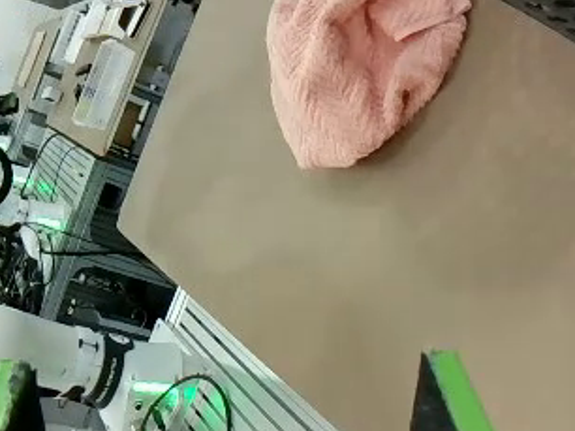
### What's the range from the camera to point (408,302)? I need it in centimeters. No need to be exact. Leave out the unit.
58

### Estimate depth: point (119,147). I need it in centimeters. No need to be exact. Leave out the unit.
196

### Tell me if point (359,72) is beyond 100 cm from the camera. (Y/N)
N

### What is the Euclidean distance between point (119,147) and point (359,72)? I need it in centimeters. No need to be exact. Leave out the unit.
144

